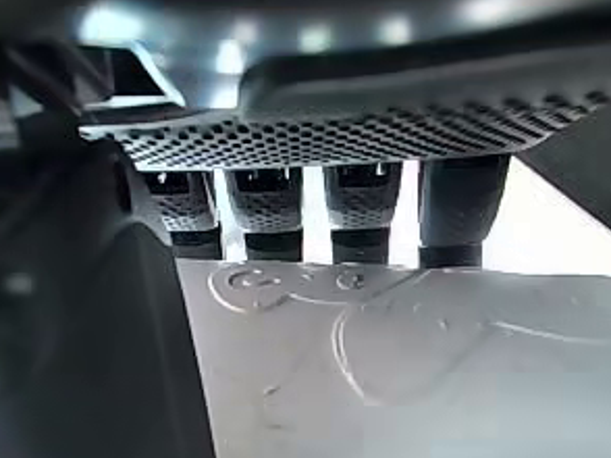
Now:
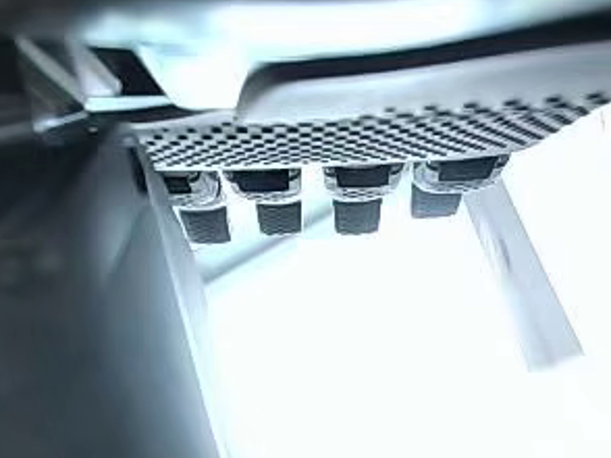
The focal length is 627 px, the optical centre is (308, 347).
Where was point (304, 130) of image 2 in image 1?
on the gripper
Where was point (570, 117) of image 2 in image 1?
on the gripper
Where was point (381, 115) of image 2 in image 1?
on the gripper
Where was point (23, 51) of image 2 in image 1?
on the gripper
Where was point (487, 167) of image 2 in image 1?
on the gripper
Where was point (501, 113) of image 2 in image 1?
on the gripper
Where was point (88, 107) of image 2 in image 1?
on the gripper
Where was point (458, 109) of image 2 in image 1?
on the gripper
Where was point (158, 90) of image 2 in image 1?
on the gripper
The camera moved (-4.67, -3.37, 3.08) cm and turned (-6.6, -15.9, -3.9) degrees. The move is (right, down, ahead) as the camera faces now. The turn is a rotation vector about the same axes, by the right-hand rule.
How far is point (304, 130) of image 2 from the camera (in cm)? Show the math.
In image 1: it moves with the camera, so can't triangulate
Depth: about 7.3 cm
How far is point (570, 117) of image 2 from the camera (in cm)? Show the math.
In image 1: it moves with the camera, so can't triangulate
Depth: about 7.4 cm
